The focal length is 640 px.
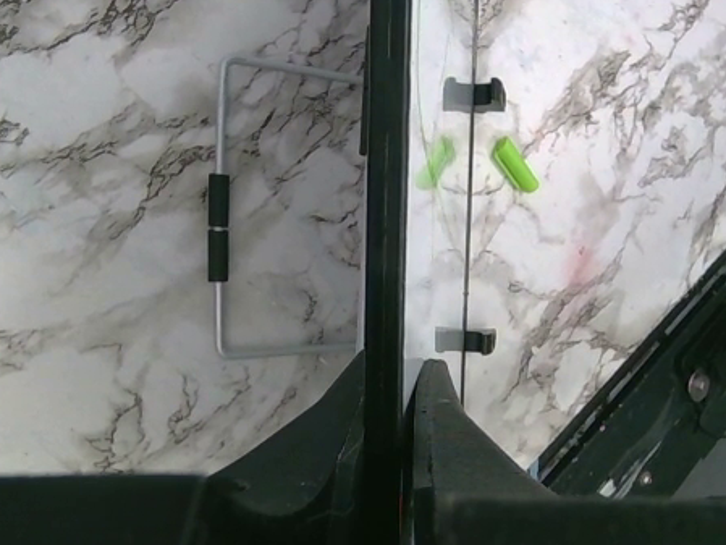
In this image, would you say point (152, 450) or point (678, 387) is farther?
point (678, 387)

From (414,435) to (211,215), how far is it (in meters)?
0.25

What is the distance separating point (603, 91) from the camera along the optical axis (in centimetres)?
45.8

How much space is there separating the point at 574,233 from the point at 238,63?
26.3 cm

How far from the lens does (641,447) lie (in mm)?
513

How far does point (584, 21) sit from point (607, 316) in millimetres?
218

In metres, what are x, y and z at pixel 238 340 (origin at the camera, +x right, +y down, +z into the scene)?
(-0.065, 0.036, 0.341)

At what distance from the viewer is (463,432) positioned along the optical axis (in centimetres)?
9.5

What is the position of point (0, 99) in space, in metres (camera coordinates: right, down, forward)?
(-0.153, -0.073, 0.283)

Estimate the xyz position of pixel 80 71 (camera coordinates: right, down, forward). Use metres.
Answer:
(-0.126, -0.089, 0.296)

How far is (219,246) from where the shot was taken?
32.8 centimetres

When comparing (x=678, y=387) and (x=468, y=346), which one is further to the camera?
(x=678, y=387)

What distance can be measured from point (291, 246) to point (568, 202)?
21.4 cm

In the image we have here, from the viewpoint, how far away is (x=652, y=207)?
0.49 meters

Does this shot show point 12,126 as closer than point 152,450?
Yes

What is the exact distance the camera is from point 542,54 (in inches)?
16.77

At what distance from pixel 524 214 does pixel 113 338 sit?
26.8 centimetres

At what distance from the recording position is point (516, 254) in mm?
430

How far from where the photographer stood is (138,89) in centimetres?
30.8

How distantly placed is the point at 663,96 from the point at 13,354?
1.565ft

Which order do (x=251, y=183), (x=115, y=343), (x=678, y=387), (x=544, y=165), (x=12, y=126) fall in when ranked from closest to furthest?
1. (x=12, y=126)
2. (x=115, y=343)
3. (x=251, y=183)
4. (x=544, y=165)
5. (x=678, y=387)

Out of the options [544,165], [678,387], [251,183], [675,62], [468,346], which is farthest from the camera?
[678,387]

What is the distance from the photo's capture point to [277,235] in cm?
34.7
